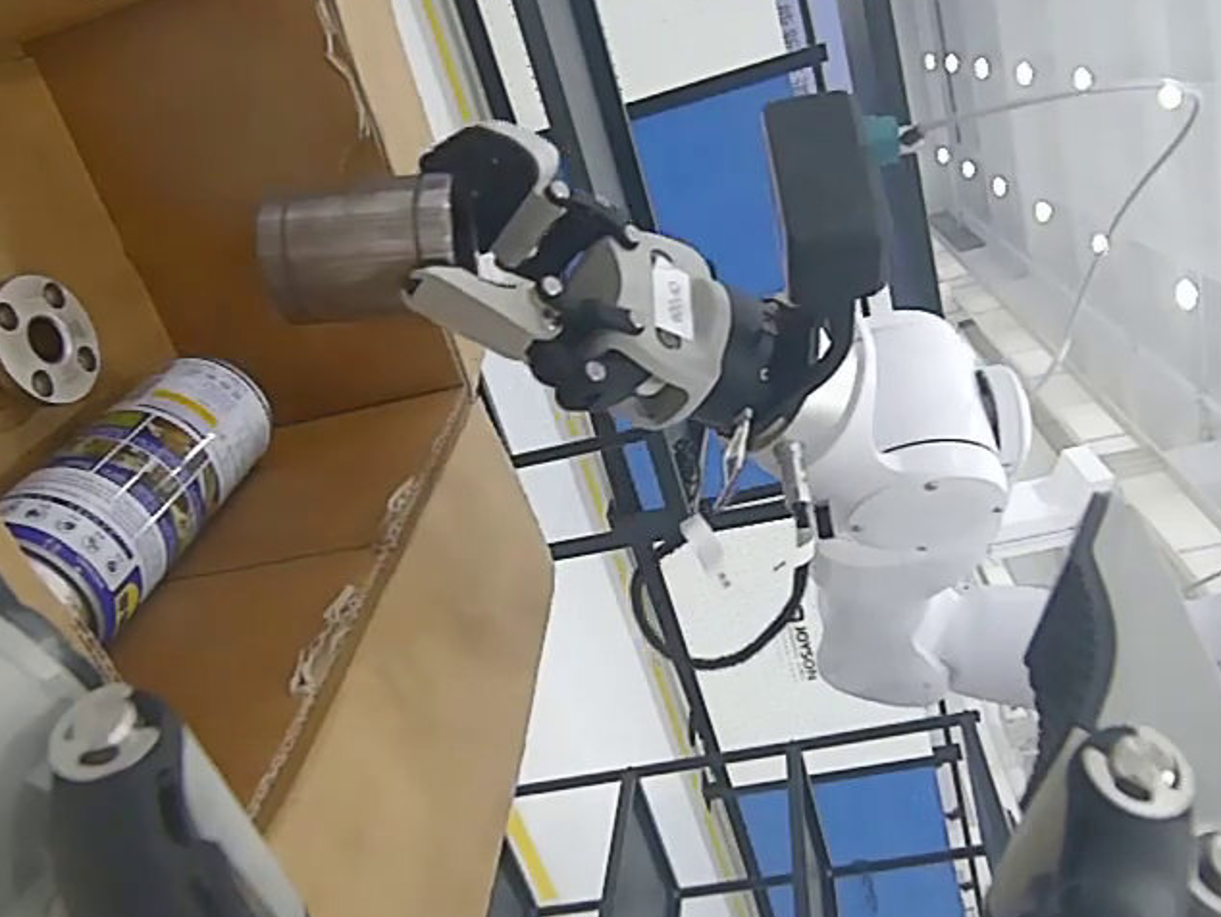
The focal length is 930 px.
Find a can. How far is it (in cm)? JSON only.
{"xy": [124, 496], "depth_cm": 35.5}
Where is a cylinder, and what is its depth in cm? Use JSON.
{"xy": [337, 257], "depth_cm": 33.0}
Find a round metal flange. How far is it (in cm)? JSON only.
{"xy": [39, 341], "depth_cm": 38.4}
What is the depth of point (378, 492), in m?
0.415
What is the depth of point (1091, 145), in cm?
566.8
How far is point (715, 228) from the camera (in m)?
3.190
